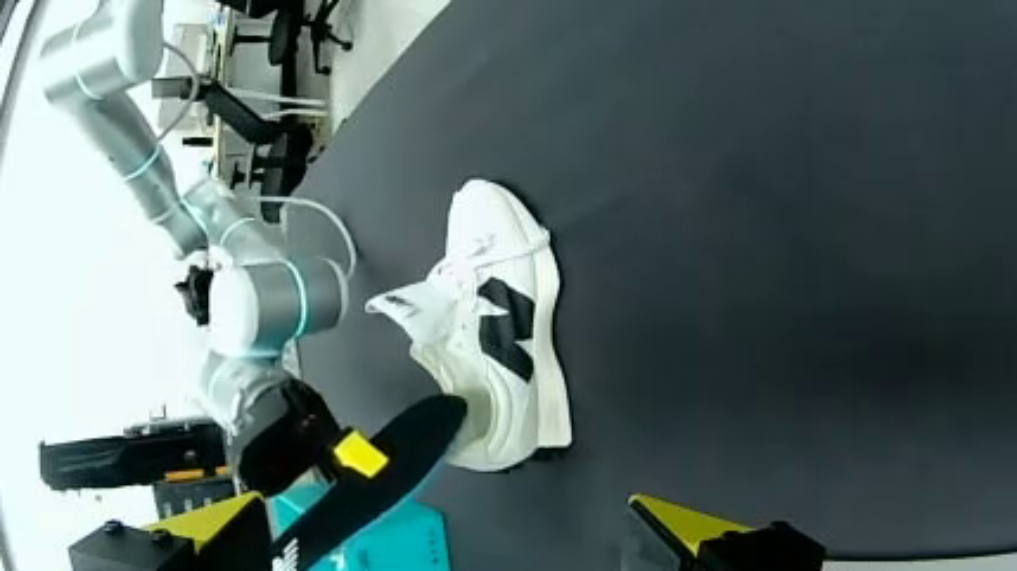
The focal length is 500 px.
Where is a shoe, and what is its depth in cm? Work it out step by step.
Location: (477, 321)
Edges: (445, 248), (551, 446)
Span in pixels = √((551 − 445)² + (446 − 248)²) = 225 px
True span ≈ 22.0 cm
Depth = focal length × true span / span in pixels = 500 × 22.0 / 225 = 48.9 cm
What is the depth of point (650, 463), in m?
0.39
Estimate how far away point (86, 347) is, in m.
2.69
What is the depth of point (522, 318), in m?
0.46
